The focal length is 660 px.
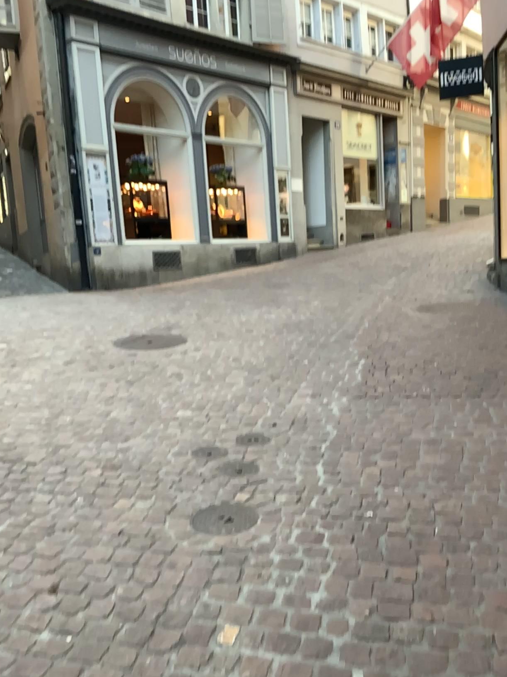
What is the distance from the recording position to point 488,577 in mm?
2225

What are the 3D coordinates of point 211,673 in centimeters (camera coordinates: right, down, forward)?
(-12, 94, 184)

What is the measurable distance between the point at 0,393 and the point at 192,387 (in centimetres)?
138

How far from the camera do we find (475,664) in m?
1.83

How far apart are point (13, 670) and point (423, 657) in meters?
1.18

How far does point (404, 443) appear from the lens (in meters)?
3.49

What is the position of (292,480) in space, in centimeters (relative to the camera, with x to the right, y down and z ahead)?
(18, 67, 313)

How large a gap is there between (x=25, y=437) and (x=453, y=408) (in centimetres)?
253

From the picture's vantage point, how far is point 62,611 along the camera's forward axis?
2.17 metres

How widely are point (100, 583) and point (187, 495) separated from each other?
74cm

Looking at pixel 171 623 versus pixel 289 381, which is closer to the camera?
pixel 171 623

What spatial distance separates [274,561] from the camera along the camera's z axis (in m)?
2.42

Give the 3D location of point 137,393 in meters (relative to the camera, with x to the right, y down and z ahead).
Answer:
(-0.82, 0.39, 4.65)

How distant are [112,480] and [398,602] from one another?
1.59 meters

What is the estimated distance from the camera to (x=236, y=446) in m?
3.62

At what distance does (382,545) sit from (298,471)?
2.66 feet

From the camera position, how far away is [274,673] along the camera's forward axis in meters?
1.82

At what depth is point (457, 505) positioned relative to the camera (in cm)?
274

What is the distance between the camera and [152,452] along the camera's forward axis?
11.7 ft
